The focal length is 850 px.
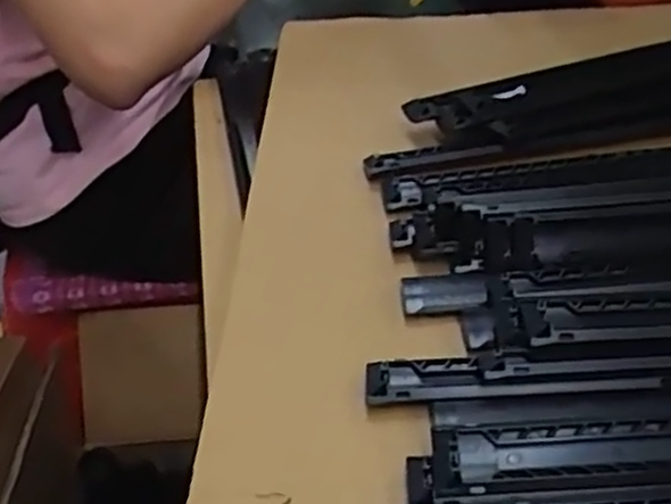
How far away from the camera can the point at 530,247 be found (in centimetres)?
37.7

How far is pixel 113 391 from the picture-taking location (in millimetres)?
894

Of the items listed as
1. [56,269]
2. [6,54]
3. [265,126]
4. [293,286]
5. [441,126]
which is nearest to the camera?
[293,286]

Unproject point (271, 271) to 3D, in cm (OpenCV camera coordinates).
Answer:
(-3.3, 1.0, 44.4)

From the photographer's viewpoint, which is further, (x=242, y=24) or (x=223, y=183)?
(x=242, y=24)

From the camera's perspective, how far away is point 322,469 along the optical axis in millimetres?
311

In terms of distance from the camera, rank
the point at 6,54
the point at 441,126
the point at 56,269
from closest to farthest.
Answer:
the point at 441,126 → the point at 6,54 → the point at 56,269

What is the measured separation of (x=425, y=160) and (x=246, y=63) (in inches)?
9.78

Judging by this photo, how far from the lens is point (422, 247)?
0.406 meters

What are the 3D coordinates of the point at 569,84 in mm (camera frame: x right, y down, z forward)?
(145, -104, 528)

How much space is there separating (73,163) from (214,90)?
0.742 feet

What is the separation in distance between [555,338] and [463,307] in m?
0.058

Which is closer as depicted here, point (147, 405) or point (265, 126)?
point (265, 126)

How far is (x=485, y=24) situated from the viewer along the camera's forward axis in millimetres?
675

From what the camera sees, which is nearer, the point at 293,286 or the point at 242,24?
the point at 293,286

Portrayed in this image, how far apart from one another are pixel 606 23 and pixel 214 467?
49.3 centimetres

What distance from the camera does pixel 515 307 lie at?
0.351 metres

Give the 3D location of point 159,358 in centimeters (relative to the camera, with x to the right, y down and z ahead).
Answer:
(-18.3, 11.2, 89.4)

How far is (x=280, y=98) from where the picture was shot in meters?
0.595

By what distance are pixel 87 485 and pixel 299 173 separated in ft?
1.705

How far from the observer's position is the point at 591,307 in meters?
0.343

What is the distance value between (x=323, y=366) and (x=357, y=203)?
5.28 inches

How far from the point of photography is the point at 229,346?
0.391m
